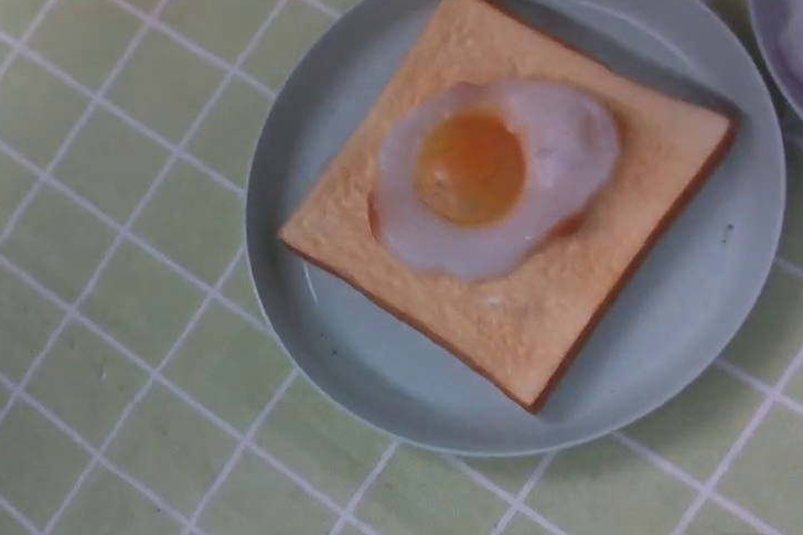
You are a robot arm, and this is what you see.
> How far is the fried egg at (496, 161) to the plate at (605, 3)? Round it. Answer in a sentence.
The direct distance between the fried egg at (496, 161) and the plate at (605, 3) works out to 3 inches.
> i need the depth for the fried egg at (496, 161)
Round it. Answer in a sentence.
The distance between the lens and the fried egg at (496, 161) is 14 inches.
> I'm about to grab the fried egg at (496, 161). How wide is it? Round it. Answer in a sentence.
The breadth of the fried egg at (496, 161) is about 3 inches.
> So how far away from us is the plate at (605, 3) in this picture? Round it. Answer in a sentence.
The distance between the lens and the plate at (605, 3) is 15 inches.
